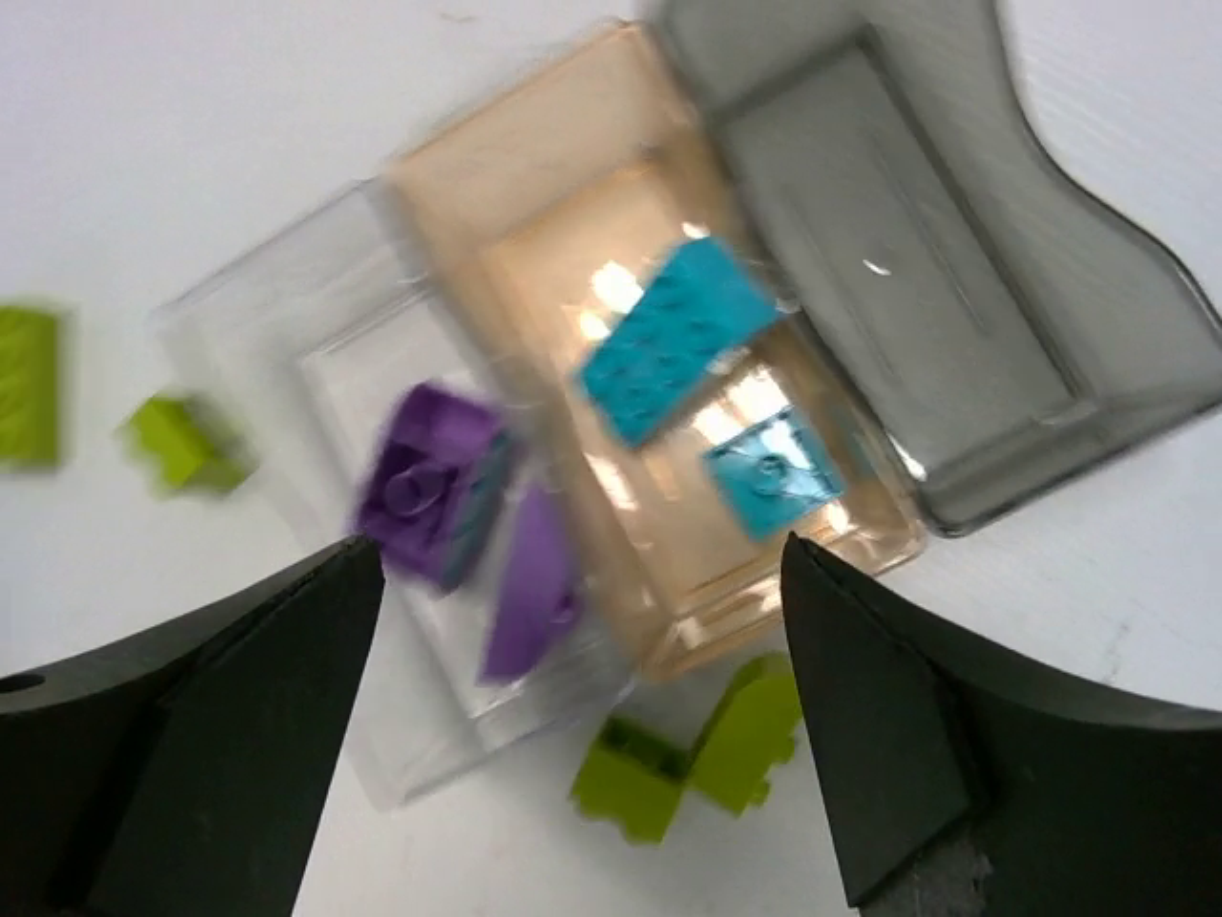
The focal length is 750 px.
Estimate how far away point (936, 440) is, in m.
0.242
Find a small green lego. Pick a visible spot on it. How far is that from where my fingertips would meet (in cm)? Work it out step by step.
Where the fingertips would meet: pixel (579, 553), depth ≈ 14.9 cm
Small green lego: pixel (631, 778), depth ≈ 22.8 cm
Forward = object depth − fingertip depth = 22.8 − 14.9 = 7.9 cm
Right of the fingertips ≈ 1.2 cm
Down from the fingertips ≈ 7.8 cm
Distance = √(forward² + right² + down²) = √(7.9² + 1.2² + 7.8²) = 11.2 cm
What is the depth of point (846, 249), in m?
0.248
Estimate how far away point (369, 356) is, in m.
0.278
